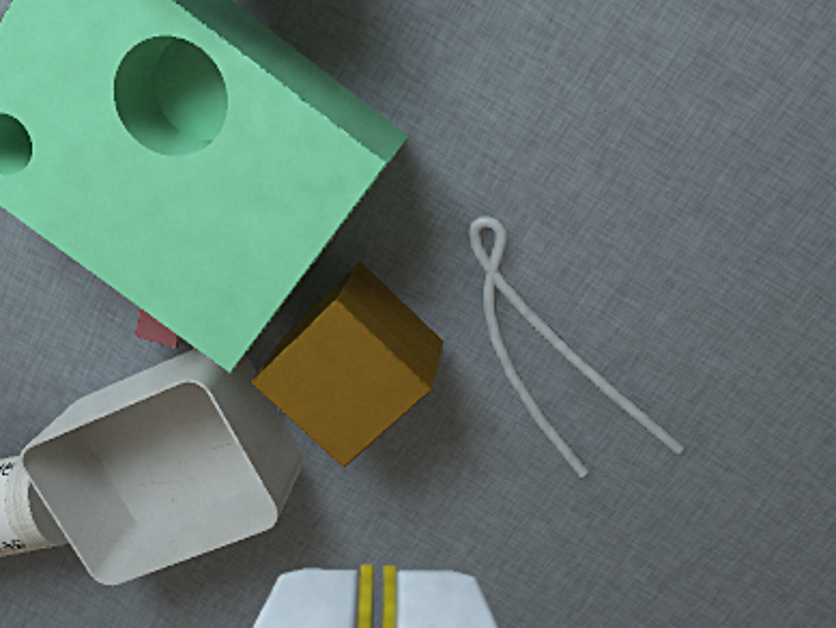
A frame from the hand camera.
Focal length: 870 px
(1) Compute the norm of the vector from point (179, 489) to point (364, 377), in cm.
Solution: 18
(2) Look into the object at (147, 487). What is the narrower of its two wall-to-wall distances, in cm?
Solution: 9
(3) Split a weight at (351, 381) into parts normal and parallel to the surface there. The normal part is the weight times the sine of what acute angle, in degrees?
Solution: 90
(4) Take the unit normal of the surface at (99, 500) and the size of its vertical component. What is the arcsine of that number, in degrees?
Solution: 0
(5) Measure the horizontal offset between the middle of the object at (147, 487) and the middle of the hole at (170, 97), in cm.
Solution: 21
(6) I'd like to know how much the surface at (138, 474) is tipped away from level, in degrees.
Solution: 0
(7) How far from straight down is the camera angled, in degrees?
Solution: 22
